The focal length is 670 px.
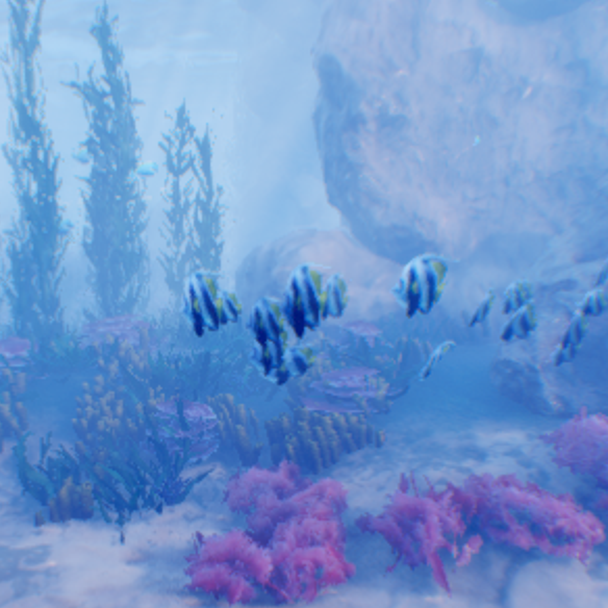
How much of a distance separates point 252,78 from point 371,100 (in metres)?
17.1

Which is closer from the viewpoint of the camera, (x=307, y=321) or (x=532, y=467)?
(x=307, y=321)

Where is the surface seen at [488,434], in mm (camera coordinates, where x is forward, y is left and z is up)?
(10085, -2569, -1959)

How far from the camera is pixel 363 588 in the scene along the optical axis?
686 cm

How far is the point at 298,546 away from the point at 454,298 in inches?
353

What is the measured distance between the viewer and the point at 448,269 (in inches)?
642

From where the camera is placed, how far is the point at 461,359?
1320 cm

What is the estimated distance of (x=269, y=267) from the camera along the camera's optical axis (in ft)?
56.7

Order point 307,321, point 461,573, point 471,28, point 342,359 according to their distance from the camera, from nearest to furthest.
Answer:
1. point 307,321
2. point 461,573
3. point 342,359
4. point 471,28

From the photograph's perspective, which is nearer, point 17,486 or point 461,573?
point 461,573

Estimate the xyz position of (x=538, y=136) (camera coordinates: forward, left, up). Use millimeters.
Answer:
(17416, -5114, 3604)

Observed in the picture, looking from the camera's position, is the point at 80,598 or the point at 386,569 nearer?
the point at 80,598

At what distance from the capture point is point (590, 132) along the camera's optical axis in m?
17.4

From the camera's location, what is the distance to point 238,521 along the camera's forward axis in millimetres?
8465

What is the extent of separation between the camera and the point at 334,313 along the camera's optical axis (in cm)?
816

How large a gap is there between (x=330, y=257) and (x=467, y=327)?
3536 millimetres

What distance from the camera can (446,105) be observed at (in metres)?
17.5

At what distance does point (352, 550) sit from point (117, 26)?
1286 inches

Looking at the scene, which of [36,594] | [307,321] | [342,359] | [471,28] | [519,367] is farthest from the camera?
[471,28]

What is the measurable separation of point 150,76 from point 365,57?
110ft

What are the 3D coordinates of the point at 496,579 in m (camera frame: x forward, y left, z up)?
(6.99, -1.95, -2.89)

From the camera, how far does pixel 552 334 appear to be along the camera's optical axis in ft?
38.8

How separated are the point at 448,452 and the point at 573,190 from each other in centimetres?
953
